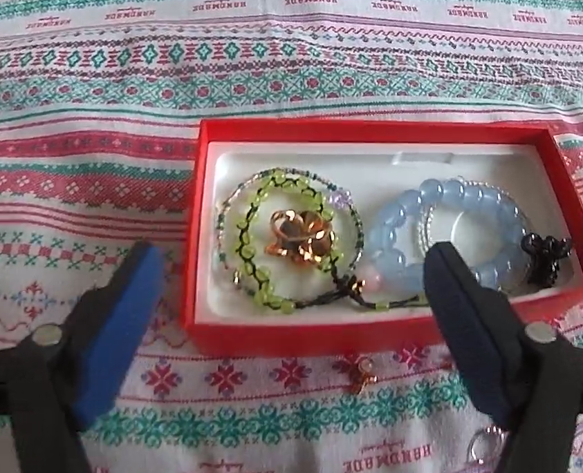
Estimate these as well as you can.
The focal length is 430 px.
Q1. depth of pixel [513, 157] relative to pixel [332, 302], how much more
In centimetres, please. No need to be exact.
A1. 3

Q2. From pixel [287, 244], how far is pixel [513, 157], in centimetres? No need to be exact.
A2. 13

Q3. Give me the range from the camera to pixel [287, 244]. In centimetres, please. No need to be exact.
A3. 17

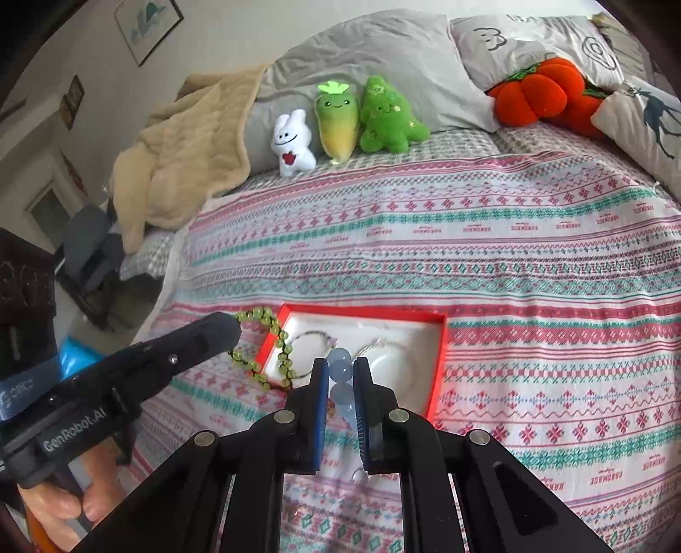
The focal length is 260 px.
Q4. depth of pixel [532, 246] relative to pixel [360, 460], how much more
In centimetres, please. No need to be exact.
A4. 6

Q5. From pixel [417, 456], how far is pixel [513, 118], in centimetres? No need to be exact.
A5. 77

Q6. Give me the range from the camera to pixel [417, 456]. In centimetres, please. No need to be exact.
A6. 6

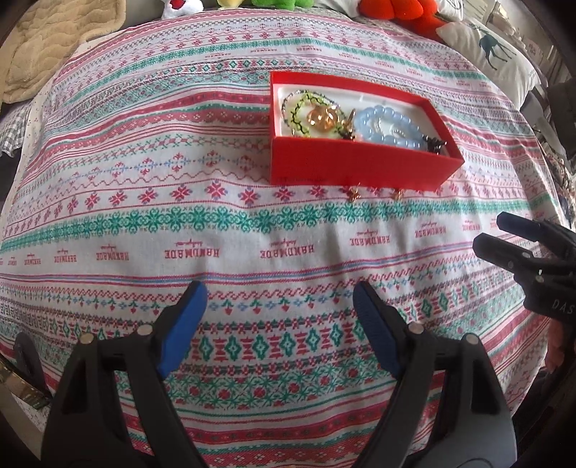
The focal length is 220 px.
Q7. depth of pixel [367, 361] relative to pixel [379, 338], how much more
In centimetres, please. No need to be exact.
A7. 5

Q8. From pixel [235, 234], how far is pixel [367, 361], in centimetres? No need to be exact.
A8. 13

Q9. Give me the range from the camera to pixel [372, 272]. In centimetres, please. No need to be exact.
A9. 16

